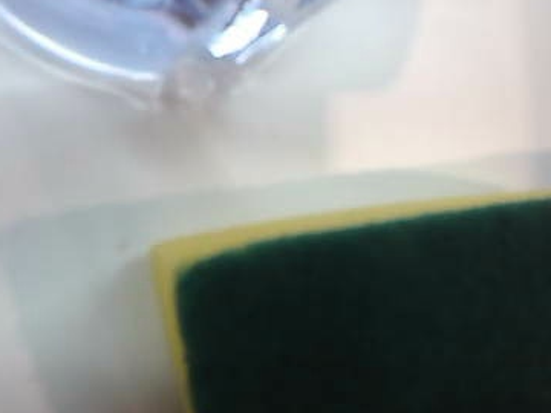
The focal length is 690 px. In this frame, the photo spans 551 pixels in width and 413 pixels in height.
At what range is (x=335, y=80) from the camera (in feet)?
0.35

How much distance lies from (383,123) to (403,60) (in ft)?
0.03

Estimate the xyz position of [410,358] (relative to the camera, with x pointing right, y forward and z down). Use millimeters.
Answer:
(19, 94, 21)

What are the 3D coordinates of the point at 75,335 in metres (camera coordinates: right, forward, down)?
(-0.028, 0.095, 0.018)

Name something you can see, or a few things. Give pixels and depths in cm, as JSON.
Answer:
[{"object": "sponge", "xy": [429, 396], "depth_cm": 9.4}]

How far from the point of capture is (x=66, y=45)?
0.10m

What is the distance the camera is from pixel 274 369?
87 millimetres

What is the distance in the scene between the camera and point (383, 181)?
0.357 feet

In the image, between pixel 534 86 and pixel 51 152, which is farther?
pixel 534 86

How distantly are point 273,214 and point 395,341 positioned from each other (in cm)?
2.6

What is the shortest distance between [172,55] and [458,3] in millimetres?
47

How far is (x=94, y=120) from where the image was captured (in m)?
0.10

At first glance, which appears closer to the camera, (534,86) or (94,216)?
(94,216)

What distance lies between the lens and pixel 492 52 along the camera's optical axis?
0.376 feet

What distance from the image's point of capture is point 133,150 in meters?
0.10

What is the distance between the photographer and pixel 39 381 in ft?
0.31
